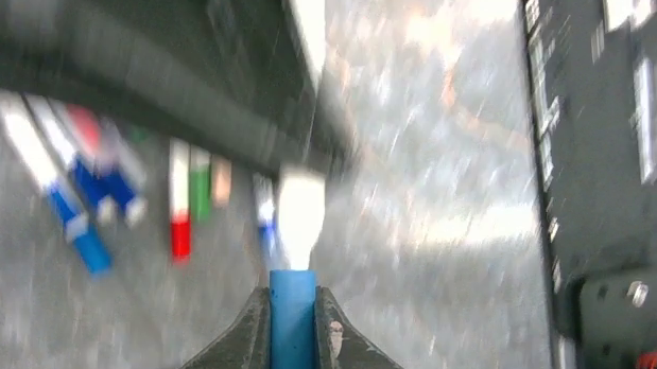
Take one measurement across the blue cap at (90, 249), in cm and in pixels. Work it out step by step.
True size ≈ 2.8 cm
Edge pixels: (83, 235), (104, 273)
Size in the image = sqrt((104 - 83)^2 + (273 - 235)^2) = 43 px
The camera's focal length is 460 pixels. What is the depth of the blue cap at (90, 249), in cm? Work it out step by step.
Distance from the camera = focal length * true size / size in the image = 460 * 2.8 / 43 = 30.0 cm
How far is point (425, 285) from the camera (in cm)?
30.6
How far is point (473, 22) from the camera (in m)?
0.28
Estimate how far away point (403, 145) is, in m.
0.29
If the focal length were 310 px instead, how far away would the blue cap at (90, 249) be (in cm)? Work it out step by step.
Distance from the camera = focal length * true size / size in the image = 310 * 2.8 / 43 = 20.2 cm
